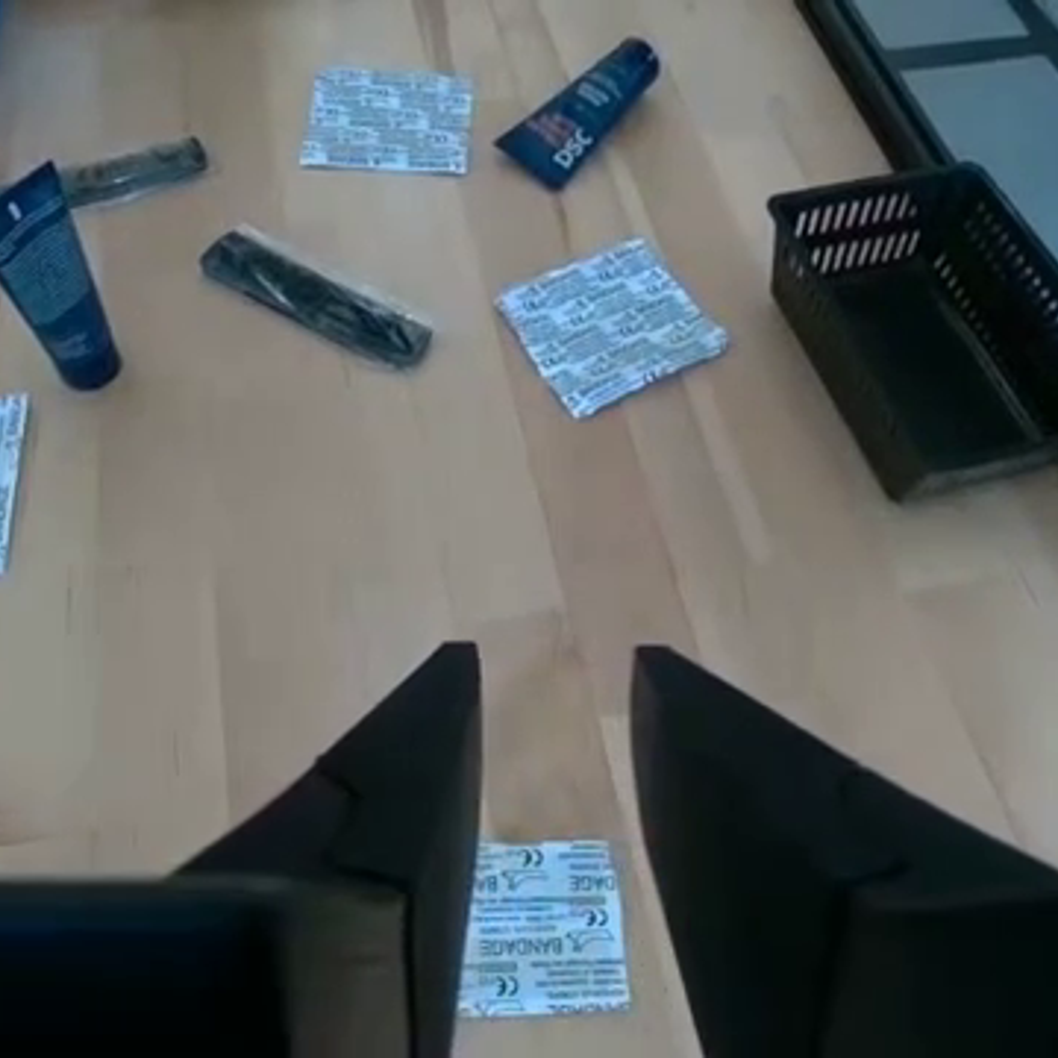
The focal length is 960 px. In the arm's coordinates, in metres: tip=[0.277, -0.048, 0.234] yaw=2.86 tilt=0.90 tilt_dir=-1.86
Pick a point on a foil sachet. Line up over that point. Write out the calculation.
Foil sachet: at (539, 965)
Spot straight below the gripper: (496, 960)
Gap right in the image ≈ 0.014 m
Gap up in the image ≈ -0.002 m
Image right, in the arm's axes = (cos(yaw), sin(yaw)) = (cos(2.86), sin(2.86)) = (-0.961, 0.278)
Image up, in the arm's axes = (-sin(yaw), cos(yaw)) = (-0.278, -0.961)
Move = gap right × image right + gap up × image up = 0.014 × (-0.961, 0.278) + (-0.002) × (-0.278, -0.961) = (-0.013, 0.006) m
Target = tip + move = (0.277, -0.048) + (-0.013, 0.006) = (0.264, -0.042) m
Length of the move = √((-0.013)² + 0.006²) = 0.014 m
Lined up already (within 0.02 m)? 0.014 < 0.02, so yes
